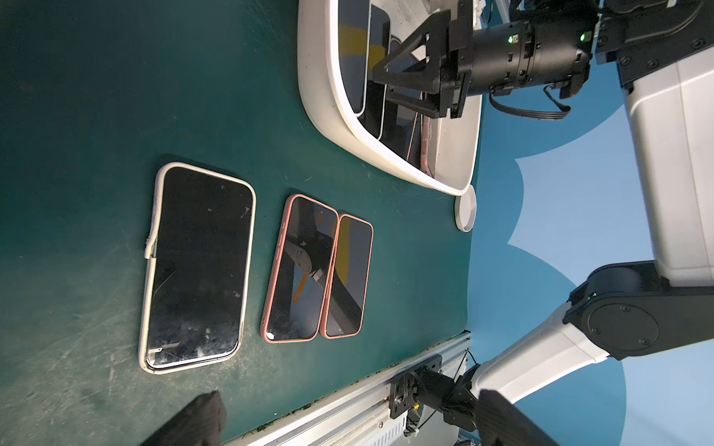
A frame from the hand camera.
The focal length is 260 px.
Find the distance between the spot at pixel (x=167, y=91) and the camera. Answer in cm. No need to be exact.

20

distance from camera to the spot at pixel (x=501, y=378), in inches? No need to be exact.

15

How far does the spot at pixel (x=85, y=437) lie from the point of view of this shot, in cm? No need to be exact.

16

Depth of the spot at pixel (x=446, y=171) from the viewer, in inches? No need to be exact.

18

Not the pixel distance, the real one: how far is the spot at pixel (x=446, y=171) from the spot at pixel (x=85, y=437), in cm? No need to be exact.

50

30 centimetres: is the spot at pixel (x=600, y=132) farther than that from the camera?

Yes.

